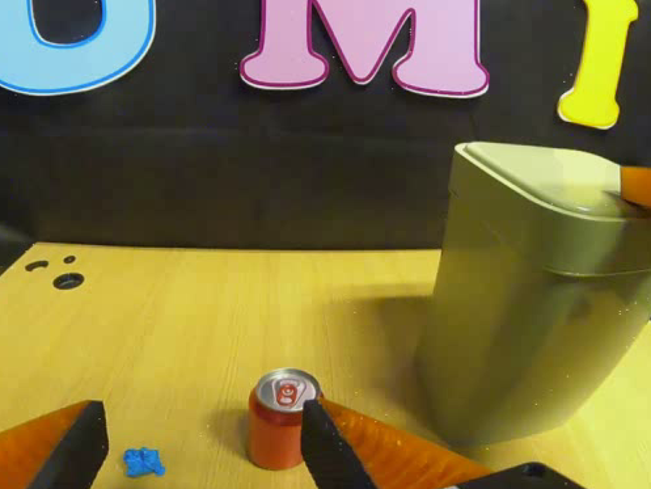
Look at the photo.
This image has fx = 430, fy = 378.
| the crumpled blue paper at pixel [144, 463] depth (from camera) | 320 mm |
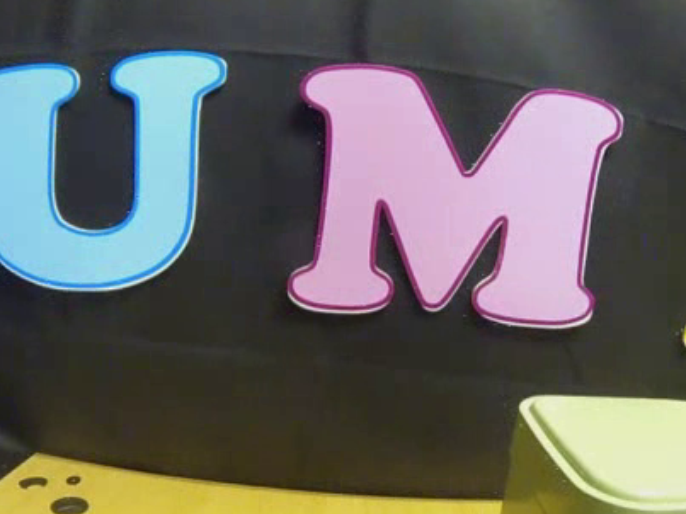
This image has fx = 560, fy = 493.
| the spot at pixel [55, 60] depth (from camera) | 564 mm |
